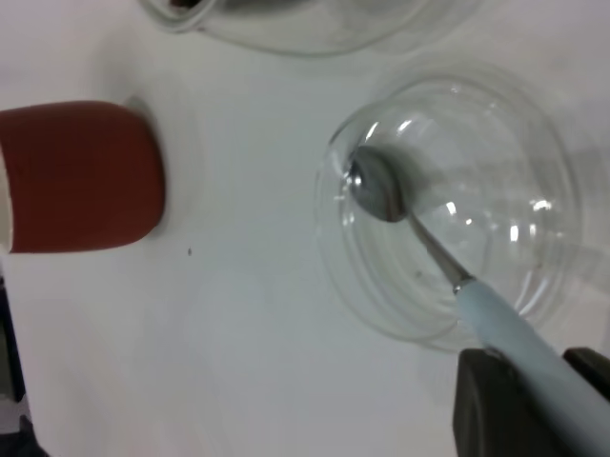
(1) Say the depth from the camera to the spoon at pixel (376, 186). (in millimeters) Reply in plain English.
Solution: From the viewpoint of this photo, the spoon at pixel (376, 186) is 202 millimeters away.
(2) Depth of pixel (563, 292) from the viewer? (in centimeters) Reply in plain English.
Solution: Measured from the camera, pixel (563, 292) is 16.3 centimeters away.
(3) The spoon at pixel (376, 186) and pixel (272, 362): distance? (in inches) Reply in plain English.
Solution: Going straight from the spoon at pixel (376, 186) to pixel (272, 362) covers 5.1 inches.
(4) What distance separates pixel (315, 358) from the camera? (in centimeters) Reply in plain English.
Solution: The distance from the camera to pixel (315, 358) is 26.4 centimeters.
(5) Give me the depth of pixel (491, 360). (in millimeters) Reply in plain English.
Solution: In this image, the depth of pixel (491, 360) is roughly 116 millimeters.
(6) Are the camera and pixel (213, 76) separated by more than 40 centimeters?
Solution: no
